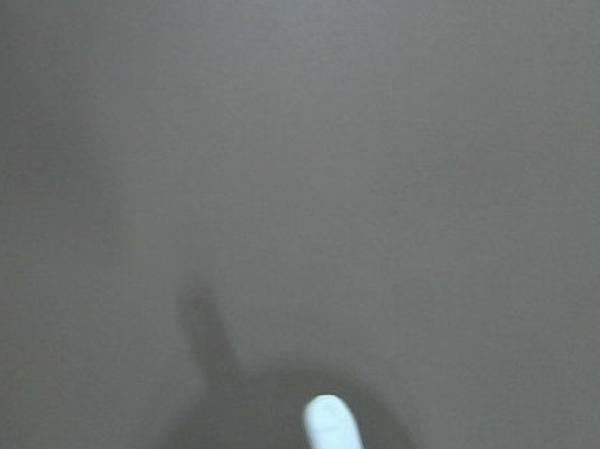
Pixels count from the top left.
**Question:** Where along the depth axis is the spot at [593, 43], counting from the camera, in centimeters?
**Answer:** 35.7

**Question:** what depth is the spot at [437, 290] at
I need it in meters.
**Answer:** 0.322

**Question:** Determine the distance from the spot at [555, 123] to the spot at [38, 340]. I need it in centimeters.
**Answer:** 27.6

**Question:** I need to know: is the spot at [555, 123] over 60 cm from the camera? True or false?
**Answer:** False.

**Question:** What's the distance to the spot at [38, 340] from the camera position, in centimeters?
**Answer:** 25.9

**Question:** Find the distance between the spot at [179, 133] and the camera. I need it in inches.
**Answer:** 11.0

